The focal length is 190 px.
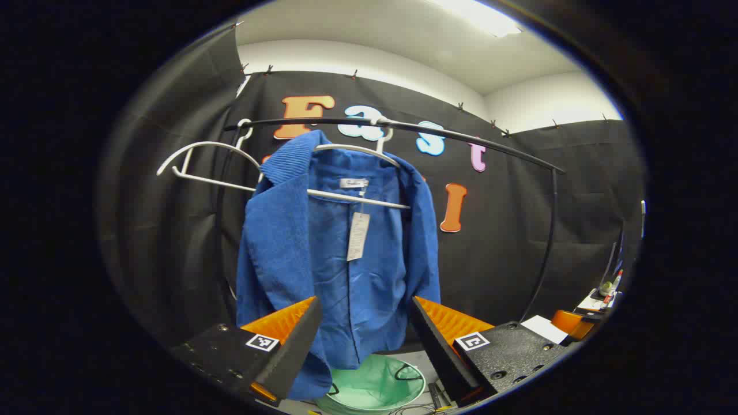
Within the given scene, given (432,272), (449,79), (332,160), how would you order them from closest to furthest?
(332,160) < (432,272) < (449,79)

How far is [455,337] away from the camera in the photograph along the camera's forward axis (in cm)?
7.1

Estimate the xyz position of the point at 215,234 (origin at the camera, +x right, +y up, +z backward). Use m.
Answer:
(-0.360, -0.068, -0.321)

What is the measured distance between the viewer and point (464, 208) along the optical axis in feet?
2.938

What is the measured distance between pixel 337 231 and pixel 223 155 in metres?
0.890

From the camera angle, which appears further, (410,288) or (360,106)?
(360,106)

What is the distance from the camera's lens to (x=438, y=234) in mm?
882

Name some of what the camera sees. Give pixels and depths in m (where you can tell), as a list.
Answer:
- white hanger (356,148)
- pale green laundry hamper (375,389)
- blue jacket (341,253): 0.323 m
- black curved rail (432,130): 0.326 m

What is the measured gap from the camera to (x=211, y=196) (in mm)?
650

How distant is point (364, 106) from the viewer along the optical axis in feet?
2.773

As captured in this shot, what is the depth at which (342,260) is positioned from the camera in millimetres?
328

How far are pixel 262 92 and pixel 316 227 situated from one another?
1.096m

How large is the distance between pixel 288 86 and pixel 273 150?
0.499m

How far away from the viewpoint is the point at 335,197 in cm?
27.5

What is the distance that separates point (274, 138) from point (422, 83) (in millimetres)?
981

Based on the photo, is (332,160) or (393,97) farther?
(393,97)

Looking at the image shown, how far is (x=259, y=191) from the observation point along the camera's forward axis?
7.36 inches

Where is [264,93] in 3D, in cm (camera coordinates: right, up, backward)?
(-61.6, 78.5, -74.7)
